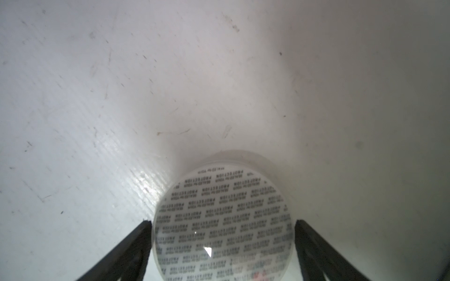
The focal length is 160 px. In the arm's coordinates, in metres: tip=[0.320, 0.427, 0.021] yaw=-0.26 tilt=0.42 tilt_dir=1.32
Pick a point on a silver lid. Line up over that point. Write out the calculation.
Silver lid: at (224, 206)
Where the gripper would land: (224, 228)
Offset right in the image ≈ 0.000 m
Offset up in the image ≈ 0.016 m
Image right, in the arm's axes = (cos(yaw), sin(yaw)) = (cos(-0.26), sin(-0.26)) = (0.966, -0.257)
Image up, in the arm's axes = (-sin(yaw), cos(yaw)) = (0.257, 0.966)
Move = offset right × image right + offset up × image up = 0.000 × (0.966, -0.257) + 0.016 × (0.257, 0.966) = (0.004, 0.015) m
Goal = tip + move = (0.320, 0.427) + (0.004, 0.015) = (0.324, 0.442) m
Distance to move = √(0.004² + 0.015²) = 0.016 m
Lined up before moving (within 0.02 m)? 0.016 < 0.02, so yes
